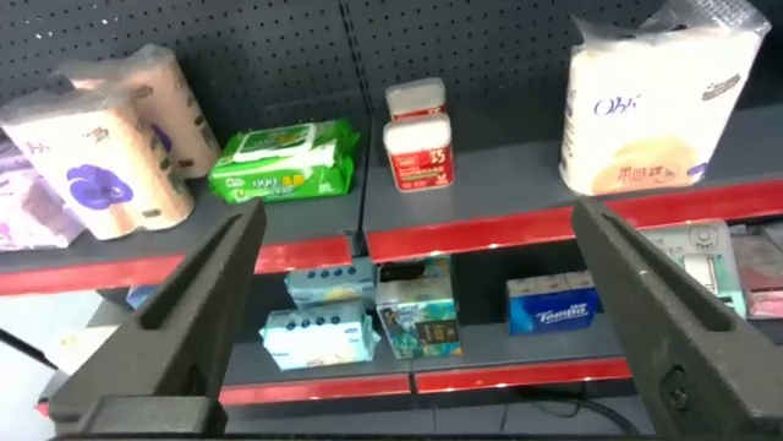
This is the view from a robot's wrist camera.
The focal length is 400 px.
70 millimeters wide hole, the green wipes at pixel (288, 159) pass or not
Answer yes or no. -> No.
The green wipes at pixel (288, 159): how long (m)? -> 0.199
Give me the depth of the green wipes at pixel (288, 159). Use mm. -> 538
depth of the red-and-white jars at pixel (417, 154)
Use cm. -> 49.3
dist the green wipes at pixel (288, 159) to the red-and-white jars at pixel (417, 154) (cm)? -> 17.9
